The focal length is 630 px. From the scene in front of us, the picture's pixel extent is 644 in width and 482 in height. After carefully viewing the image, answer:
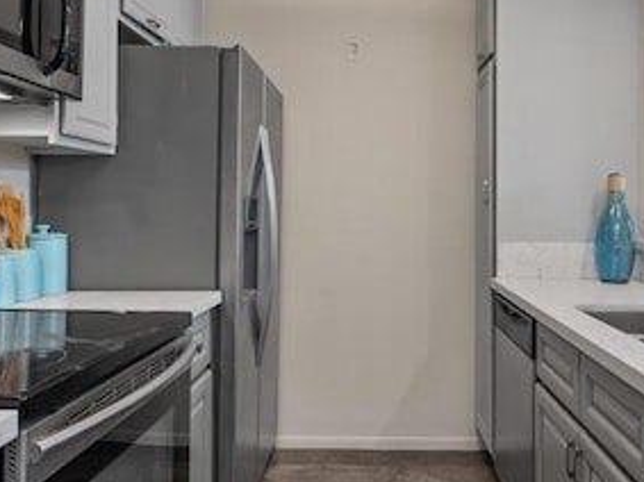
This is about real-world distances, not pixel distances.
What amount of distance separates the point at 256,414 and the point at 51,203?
111cm

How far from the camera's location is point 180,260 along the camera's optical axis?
2.20 meters

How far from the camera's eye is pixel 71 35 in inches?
66.7

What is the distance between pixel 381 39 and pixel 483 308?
56.3 inches

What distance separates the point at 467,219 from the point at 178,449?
1939 mm

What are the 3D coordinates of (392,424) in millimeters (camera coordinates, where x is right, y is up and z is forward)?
(369, -911, 3185)

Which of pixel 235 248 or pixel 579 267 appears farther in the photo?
pixel 579 267

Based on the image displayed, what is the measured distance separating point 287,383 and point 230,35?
5.86ft

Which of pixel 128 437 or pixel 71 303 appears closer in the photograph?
pixel 128 437

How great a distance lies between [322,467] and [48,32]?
2205mm

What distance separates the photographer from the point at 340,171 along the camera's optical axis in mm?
3167

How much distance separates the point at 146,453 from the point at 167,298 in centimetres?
64

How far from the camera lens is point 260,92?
2.41 m

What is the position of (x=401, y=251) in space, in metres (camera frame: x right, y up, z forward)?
(0.42, -0.05, 3.16)

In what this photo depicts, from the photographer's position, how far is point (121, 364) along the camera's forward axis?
4.40 feet

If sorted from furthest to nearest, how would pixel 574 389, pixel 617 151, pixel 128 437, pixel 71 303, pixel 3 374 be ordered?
1. pixel 617 151
2. pixel 71 303
3. pixel 574 389
4. pixel 128 437
5. pixel 3 374

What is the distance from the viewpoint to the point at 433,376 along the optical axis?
3160 millimetres

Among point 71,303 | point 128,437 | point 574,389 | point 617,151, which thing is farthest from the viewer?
point 617,151

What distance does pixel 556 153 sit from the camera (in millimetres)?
2635

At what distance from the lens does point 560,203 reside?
8.69ft

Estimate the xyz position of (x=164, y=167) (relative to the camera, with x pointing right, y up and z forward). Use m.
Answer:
(-0.53, 0.26, 2.19)

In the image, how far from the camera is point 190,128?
2178 millimetres

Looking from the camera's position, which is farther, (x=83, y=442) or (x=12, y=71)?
(x=12, y=71)
